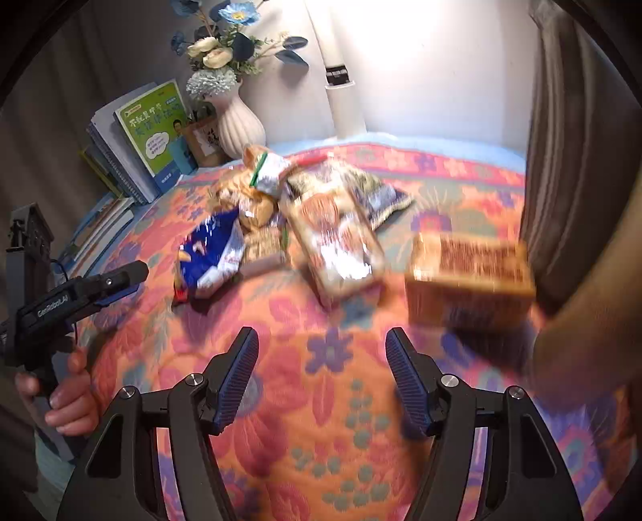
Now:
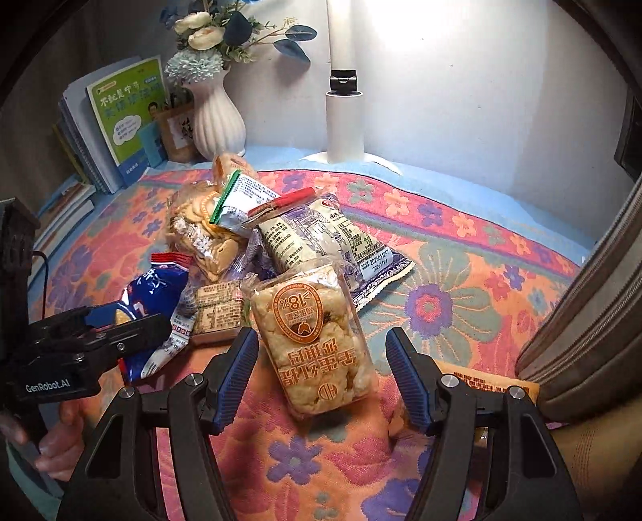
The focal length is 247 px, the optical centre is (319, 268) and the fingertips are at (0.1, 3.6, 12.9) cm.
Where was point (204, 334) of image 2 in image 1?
[250, 264]
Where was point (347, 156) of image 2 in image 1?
[352, 134]
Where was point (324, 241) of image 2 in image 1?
[338, 182]
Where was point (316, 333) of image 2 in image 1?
[335, 225]
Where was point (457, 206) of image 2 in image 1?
[448, 155]
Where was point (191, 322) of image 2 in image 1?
[240, 255]
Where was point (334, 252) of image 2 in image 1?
[346, 187]
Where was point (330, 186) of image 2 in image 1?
[340, 154]
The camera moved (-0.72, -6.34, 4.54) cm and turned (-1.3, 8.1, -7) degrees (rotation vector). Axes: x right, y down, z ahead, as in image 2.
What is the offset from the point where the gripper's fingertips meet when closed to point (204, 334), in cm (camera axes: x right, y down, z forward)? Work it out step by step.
In image 1: (250, 264)
Lens distortion: too large to triangulate
Estimated depth ≈ 15.5 cm
Right of the camera ≈ -8.1 cm
Down from the camera ≈ 4.7 cm
Offset = (right, down, depth) - fingertips = (-8.1, 4.7, 15.5) - (0.1, 3.6, 12.9) = (-8.2, 1.1, 2.6) cm
Would closing now pinch that exact spot? no
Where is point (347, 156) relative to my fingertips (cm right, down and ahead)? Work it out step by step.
In image 1: (352, 134)
Lens distortion: too large to triangulate
Estimated depth ≈ 29.4 cm
Right of the camera ≈ 3.6 cm
Down from the camera ≈ -14.4 cm
Offset = (right, down, depth) - fingertips = (3.6, -14.4, 29.4) - (0.1, 3.6, 12.9) = (3.5, -18.0, 16.5) cm
Would closing now pinch that exact spot? no
